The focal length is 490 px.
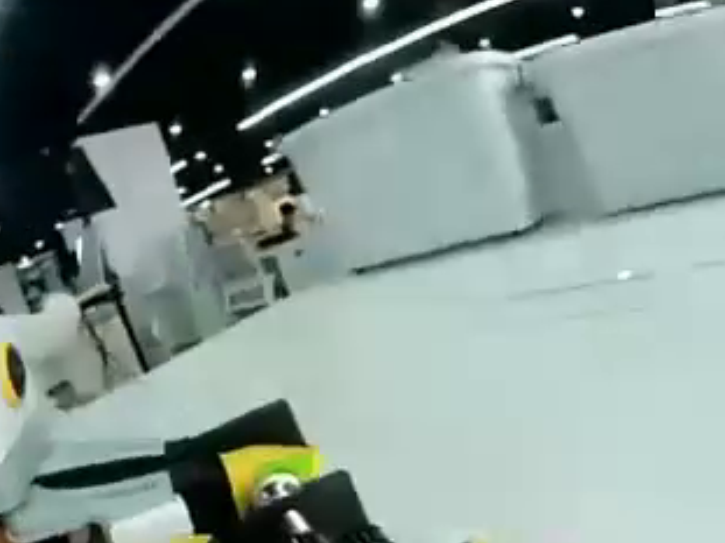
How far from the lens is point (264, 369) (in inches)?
17.93

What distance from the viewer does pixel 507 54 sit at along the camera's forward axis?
0.663 metres

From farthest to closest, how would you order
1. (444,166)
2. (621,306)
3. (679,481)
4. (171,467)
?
(444,166), (621,306), (171,467), (679,481)

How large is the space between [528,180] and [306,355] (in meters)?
0.459

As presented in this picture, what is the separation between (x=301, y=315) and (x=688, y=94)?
608 millimetres

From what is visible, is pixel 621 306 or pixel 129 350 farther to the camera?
pixel 129 350

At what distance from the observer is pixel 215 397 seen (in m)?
0.416

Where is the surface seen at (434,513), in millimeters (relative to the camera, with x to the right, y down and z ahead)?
(28, 91, 169)

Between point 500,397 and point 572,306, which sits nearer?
point 500,397

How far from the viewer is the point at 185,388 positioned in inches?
19.04

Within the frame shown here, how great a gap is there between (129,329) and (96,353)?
22.1 centimetres

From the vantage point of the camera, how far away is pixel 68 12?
8.659 ft

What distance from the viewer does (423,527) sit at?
0.162 metres

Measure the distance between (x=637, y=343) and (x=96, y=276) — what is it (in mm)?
1756

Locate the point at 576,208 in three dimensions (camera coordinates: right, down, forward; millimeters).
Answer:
(350, -107, 745)

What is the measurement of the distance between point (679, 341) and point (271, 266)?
3.105m

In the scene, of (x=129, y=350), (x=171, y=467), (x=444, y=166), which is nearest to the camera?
(x=171, y=467)

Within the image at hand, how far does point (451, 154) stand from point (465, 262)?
0.167 metres

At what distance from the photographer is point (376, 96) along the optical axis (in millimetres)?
724

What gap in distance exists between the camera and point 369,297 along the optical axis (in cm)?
63.7

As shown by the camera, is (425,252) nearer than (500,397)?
No

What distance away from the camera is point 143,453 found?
19.1cm

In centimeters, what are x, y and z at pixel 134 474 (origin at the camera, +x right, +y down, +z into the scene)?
(-9.3, 8.2, 17.2)
